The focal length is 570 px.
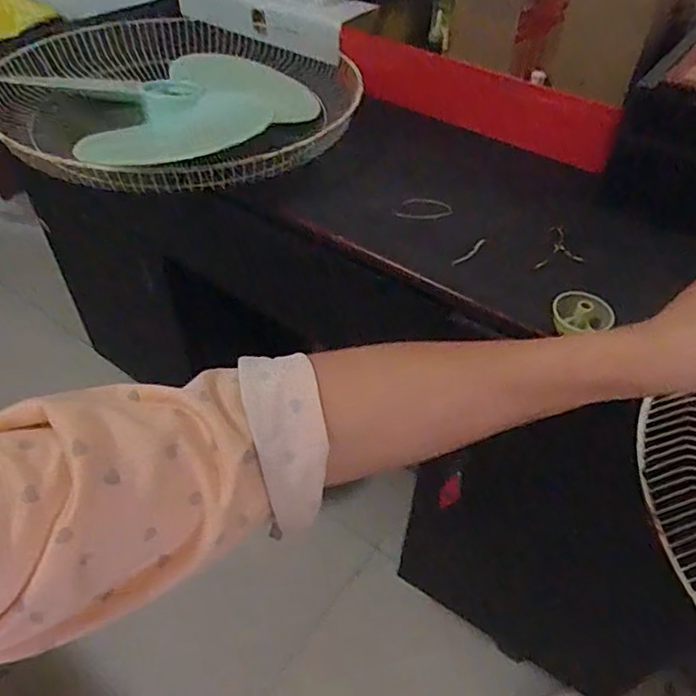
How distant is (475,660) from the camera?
3.315 ft

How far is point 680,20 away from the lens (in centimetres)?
69.3

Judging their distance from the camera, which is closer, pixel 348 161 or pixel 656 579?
pixel 348 161

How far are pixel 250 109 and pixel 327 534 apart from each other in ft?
2.87

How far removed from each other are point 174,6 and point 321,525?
1.04m

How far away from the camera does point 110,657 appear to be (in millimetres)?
1063

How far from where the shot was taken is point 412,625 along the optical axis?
3.518 ft

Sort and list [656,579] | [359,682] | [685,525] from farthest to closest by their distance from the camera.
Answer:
1. [359,682]
2. [656,579]
3. [685,525]

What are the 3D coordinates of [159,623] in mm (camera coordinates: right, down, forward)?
(-364, 531, 1116)

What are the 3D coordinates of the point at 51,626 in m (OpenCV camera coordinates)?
(-0.131, 0.123, 0.258)

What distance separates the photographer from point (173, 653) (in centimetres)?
107.8

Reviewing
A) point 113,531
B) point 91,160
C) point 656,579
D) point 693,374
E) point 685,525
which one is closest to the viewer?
point 113,531

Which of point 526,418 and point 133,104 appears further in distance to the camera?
point 133,104

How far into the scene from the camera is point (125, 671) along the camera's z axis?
104.9 cm

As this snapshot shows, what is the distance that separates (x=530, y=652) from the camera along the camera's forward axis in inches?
36.13

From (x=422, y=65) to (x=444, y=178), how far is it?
0.20m

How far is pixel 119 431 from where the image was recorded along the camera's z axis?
24.6 centimetres

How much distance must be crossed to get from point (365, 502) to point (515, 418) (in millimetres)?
983

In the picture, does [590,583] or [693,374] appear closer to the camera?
[693,374]

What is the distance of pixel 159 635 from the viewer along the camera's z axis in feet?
3.61

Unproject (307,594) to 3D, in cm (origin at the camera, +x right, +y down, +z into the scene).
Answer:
(-8.1, 49.6, 115.3)

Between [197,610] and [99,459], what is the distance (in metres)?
1.03

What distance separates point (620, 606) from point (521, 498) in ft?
0.72
